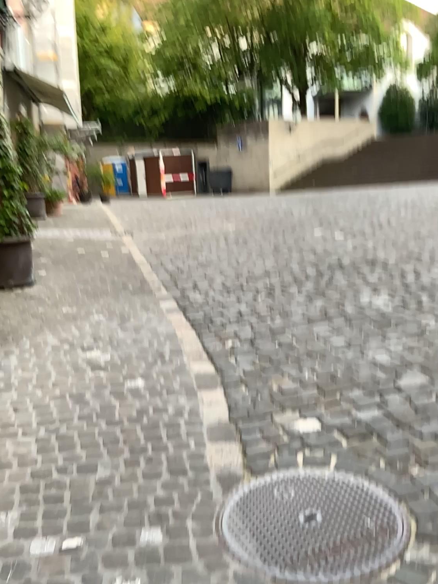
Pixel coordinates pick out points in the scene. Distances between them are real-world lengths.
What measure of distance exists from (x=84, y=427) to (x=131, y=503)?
0.74 metres

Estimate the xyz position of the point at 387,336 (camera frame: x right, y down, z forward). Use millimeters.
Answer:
(1209, 322, 4456)

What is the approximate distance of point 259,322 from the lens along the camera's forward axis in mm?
4982

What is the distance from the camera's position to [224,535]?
2325 mm

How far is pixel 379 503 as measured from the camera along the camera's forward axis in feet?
8.11

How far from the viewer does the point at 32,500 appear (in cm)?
253

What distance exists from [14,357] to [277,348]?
1.82 meters

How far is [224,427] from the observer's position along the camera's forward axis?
321cm

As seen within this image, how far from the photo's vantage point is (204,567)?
2150 mm

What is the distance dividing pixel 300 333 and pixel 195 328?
32.7 inches

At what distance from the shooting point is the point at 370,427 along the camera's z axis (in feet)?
10.3

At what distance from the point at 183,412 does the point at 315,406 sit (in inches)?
28.3

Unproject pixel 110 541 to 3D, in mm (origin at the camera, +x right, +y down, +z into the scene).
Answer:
(-401, 923, 2290)

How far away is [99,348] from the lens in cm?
441

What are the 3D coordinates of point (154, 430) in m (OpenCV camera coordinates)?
(-0.33, 0.70, 3.15)

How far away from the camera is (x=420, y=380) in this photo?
3628 millimetres
